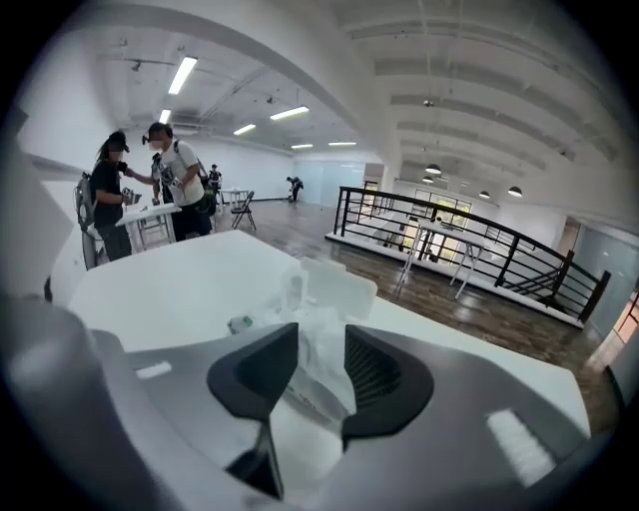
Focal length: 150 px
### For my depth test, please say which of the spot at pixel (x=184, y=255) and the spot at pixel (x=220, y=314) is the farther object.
the spot at pixel (x=184, y=255)

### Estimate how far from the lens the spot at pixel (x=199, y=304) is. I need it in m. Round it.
0.20 m

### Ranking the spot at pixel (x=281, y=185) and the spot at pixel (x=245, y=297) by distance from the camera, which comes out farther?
the spot at pixel (x=281, y=185)

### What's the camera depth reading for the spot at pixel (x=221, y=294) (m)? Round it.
0.23 m

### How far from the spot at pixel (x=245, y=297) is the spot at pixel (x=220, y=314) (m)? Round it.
0.05 m

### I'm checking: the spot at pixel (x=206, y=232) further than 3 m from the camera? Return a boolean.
false

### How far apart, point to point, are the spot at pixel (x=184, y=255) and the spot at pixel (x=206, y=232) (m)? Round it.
1.31 m

